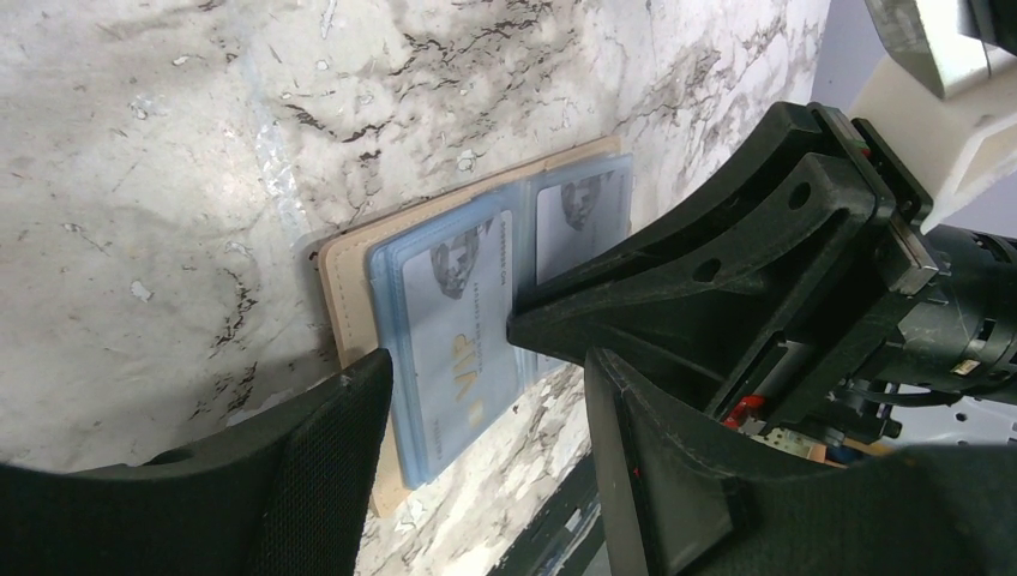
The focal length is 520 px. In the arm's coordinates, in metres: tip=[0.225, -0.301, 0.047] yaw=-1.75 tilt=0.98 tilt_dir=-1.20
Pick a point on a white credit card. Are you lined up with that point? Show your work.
White credit card: at (457, 276)
Spot straight below the gripper: (421, 331)
Gap right in the picture ≈ 0.017 m
Gap up in the picture ≈ 0.013 m
Picture right, in the arm's axes = (cos(yaw), sin(yaw)) = (cos(-1.75), sin(-1.75)) = (-0.178, -0.984)
Picture up, in the arm's axes = (-sin(yaw), cos(yaw)) = (0.984, -0.178)
Move = gap right × picture right + gap up × picture up = 0.017 × (-0.178, -0.984) + 0.013 × (0.984, -0.178) = (0.010, -0.019) m
New position = tip + move = (0.225, -0.301) + (0.010, -0.019) = (0.235, -0.320) m
Length of the move = √(0.010² + (-0.019)²) = 0.021 m
Lined up (within 0.02 m)? 0.021 ≥ 0.02, so no
